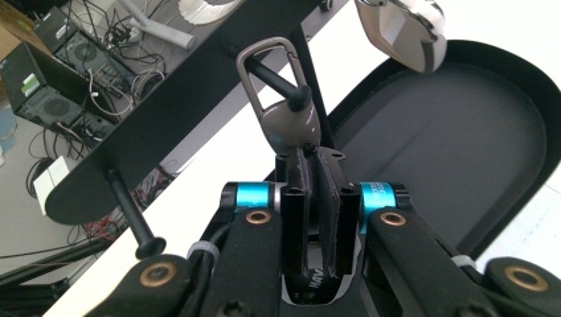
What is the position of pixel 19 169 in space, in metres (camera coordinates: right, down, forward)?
(-1.350, 0.057, 1.471)

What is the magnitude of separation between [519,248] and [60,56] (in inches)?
59.13

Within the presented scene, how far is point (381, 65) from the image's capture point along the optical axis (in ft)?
0.871

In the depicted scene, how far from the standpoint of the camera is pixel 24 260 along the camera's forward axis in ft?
4.014

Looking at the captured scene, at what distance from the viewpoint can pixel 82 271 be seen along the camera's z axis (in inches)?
43.35

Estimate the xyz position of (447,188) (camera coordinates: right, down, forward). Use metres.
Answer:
(0.138, 0.024, 0.235)

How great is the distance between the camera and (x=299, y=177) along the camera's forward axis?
89 mm

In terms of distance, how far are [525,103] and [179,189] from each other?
0.355 metres

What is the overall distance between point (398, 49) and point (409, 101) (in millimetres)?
165

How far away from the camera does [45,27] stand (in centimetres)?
122.1

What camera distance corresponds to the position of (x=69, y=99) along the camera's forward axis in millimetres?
1123

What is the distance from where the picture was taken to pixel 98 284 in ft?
1.085

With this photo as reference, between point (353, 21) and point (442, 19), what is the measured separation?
27.2 centimetres

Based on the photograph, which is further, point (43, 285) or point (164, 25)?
point (164, 25)

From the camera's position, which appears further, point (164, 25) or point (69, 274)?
point (164, 25)

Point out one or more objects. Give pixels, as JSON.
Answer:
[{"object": "grey carabiner", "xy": [283, 99]}]

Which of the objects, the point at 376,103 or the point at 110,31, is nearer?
the point at 376,103

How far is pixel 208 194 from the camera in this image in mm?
329
